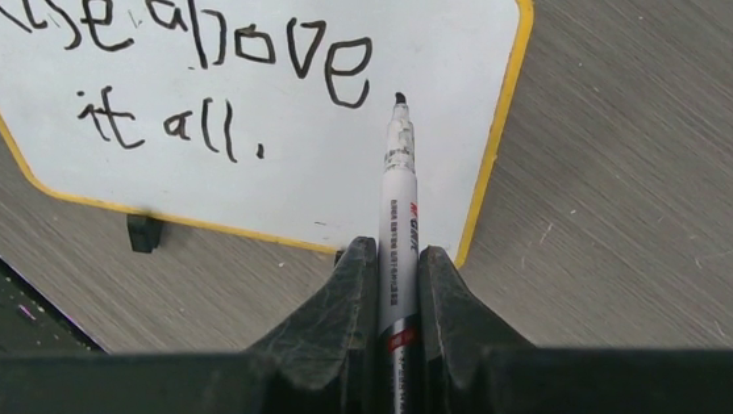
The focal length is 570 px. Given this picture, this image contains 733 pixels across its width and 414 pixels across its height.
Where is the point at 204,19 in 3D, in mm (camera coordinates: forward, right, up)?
(274, -76, 90)

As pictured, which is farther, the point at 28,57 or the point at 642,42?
the point at 642,42

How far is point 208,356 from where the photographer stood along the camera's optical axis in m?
0.037

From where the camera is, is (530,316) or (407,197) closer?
(407,197)

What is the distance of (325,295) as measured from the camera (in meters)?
0.107

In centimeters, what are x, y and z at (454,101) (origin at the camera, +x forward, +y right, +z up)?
(27.5, 4.4, 5.2)

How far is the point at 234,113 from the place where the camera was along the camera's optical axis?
0.316 meters

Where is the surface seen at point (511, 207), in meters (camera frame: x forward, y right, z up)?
(0.404, 0.105, 0.000)

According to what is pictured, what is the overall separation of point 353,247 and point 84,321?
1.174 feet

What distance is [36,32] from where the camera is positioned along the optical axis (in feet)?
0.996

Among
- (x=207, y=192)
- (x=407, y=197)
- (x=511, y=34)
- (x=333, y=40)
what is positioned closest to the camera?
(x=407, y=197)

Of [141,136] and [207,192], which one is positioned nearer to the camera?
[141,136]

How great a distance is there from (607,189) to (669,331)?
0.110m

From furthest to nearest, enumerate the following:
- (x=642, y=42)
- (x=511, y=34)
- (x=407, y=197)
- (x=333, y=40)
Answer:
(x=642, y=42), (x=333, y=40), (x=511, y=34), (x=407, y=197)

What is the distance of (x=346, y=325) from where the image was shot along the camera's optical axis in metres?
0.092

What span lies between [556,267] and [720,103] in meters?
0.171

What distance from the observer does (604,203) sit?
0.398m

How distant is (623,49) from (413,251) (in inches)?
13.48

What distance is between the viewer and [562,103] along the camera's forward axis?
0.403 meters

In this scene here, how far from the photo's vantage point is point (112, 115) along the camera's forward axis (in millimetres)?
337

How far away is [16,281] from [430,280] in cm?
42.1

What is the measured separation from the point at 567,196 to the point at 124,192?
305mm

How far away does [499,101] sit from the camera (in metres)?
0.269
